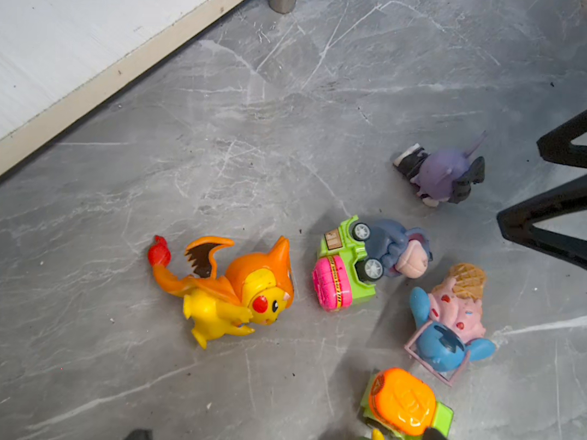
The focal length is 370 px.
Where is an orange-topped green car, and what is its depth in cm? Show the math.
Pixel: (399, 402)
Opposite edges: (391, 432), (426, 384)
Apparent size = √((426 - 391)² + (432 - 384)²) = 59 px
Actual size ≈ 2.8 cm
Distance from the camera = focal length · actual size / apparent size = 370 · 2.8 / 59 = 17.6 cm
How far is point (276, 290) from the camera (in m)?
0.191
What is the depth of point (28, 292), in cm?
20.4
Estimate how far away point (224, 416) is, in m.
0.197
